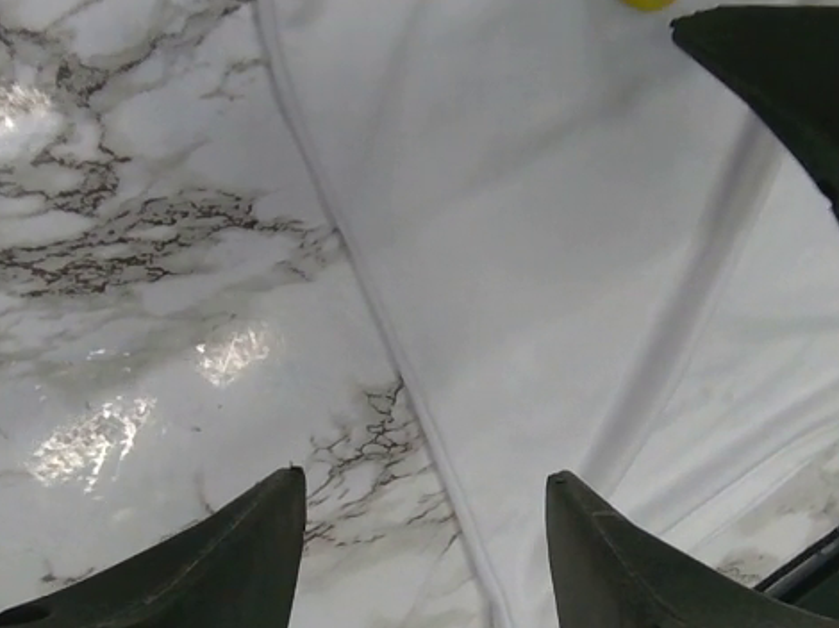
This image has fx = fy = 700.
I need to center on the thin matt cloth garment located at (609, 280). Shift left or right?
Right, no doubt.
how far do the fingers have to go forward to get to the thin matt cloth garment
Approximately 12.4 cm.
